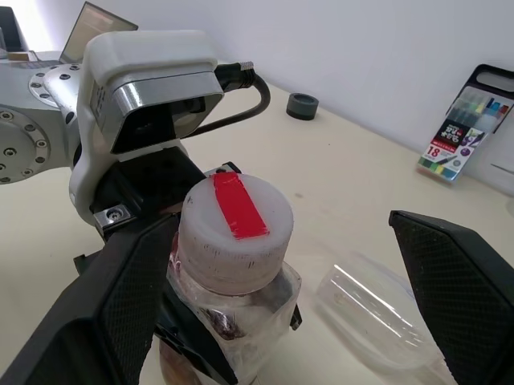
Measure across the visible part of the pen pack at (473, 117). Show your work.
Real size ≈ 20.5 cm
Edge pixels: (435, 176), (505, 70)
Apparent size = sqrt((505 - 435)^2 + (176 - 70)^2) = 127 px
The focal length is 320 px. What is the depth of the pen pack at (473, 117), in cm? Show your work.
Depth = focal length * real size / apparent size = 320 * 20.5 / 127 = 51.7 cm
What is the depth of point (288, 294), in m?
0.125
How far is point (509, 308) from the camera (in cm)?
5.8
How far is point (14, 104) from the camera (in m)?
0.164
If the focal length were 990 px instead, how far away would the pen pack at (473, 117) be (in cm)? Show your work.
Depth = focal length * real size / apparent size = 990 * 20.5 / 127 = 159.8 cm
